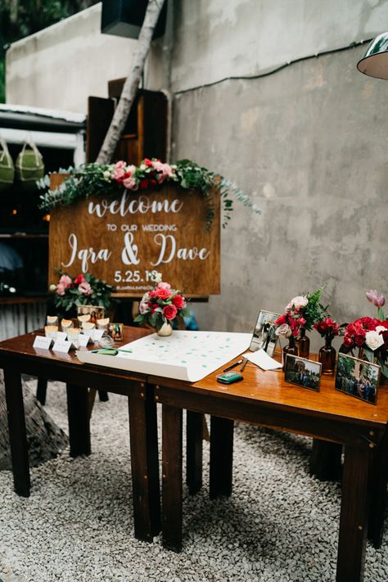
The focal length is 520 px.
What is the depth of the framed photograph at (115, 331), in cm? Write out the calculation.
Endpoints: (115, 323), (115, 341)
True span ≈ 9.8 cm
Apparent span = 341 - 323 = 18 px
Depth = focal length · true span / apparent span = 520 · 9.8 / 18 = 283.1 cm
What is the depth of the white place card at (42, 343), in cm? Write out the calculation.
Endpoints: (33, 341), (51, 344)
True span ≈ 9.5 cm
Apparent span = √((51 - 33)² + (344 - 341)²) = 18 px
Depth = focal length · true span / apparent span = 520 · 9.5 / 18 = 274.4 cm
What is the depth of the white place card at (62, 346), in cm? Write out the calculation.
Endpoints: (53, 345), (70, 348)
True span ≈ 9.0 cm
Apparent span = √((70 - 53)² + (348 - 345)²) = 17 px
Depth = focal length · true span / apparent span = 520 · 9.0 / 17 = 275.3 cm
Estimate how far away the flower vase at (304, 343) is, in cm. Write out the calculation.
Endpoints: (303, 327), (303, 358)
True span ≈ 13.9 cm
Apparent span = 358 - 327 = 31 px
Depth = focal length · true span / apparent span = 520 · 13.9 / 31 = 233.2 cm
